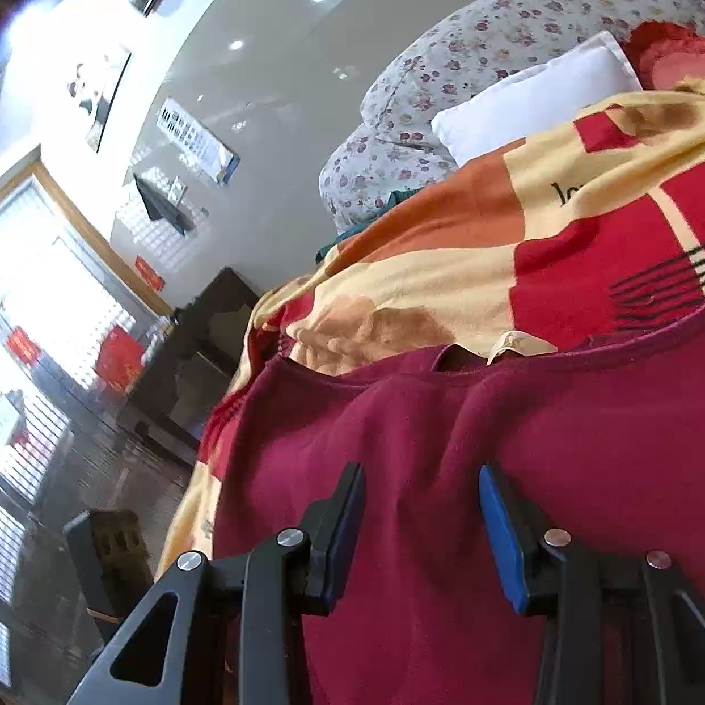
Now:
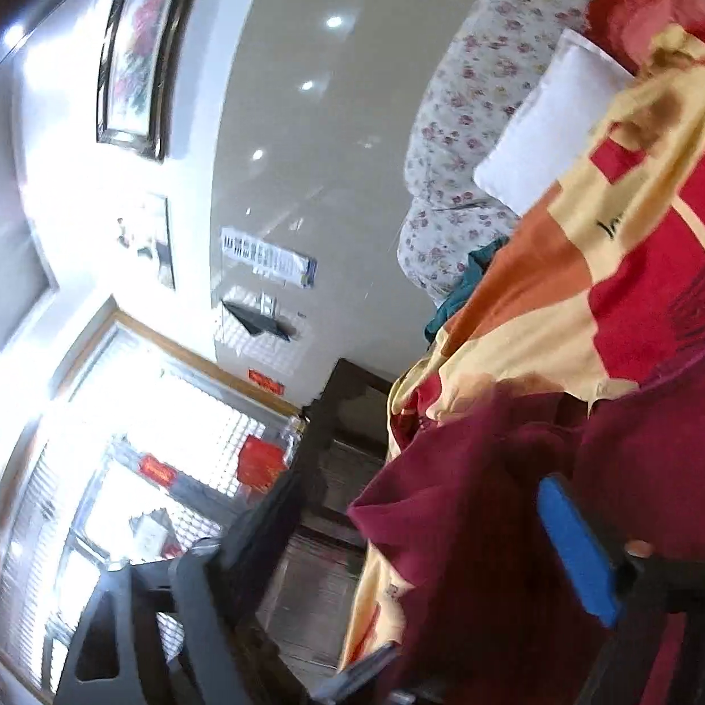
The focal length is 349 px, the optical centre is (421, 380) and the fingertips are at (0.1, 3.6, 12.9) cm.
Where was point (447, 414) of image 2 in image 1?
[308, 334]
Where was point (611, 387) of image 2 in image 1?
[524, 342]
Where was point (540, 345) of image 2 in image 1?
[440, 283]
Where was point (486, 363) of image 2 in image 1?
[371, 288]
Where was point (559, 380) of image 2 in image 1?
[450, 325]
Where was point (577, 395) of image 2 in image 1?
[467, 347]
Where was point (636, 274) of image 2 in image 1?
[580, 243]
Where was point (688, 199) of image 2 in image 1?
[672, 194]
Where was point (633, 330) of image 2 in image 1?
[560, 296]
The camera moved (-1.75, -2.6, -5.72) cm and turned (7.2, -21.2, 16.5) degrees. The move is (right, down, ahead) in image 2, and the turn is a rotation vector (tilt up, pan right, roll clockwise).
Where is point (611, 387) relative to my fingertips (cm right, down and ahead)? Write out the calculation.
Same point in image 1: (524, 342)
Lens distortion: too large to triangulate
Depth ≈ 19.8 cm
Right of the camera ≈ 12.0 cm
Down from the camera ≈ 0.5 cm
From the fingertips = (right, down, depth) - fingertips = (12.0, 0.5, 19.8) - (0.1, 3.6, 12.9) = (11.9, -3.1, 6.9) cm
Is that point where the fingertips would close? no
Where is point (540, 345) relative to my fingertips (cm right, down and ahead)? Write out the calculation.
Same point in image 1: (440, 283)
Lens distortion: small
With the camera's turn undone = (440, 283) rotated by (-7.2, 21.2, -16.5) degrees = (549, 302)
Parallax in y = 302 - 345 = -43 px
Pixels from centre = 302 - 380 = -78 px
Depth = (focal length · move down - pixels from centre · move ahead) / parallax = (349 · (-2.6) - (-78) · (-5.72)) / (-43) = (-907.4 - 446.16) / (-43) = -1353.56 / (-43) = 31.5 cm
Right of the camera ≈ 11.2 cm
Down from the camera ≈ -3.3 cm
From the fingertips = (right, down, depth) - fingertips = (11.2, -3.3, 31.5) - (0.1, 3.6, 12.9) = (11.1, -6.9, 18.6) cm
Is that point where the fingertips would close? no
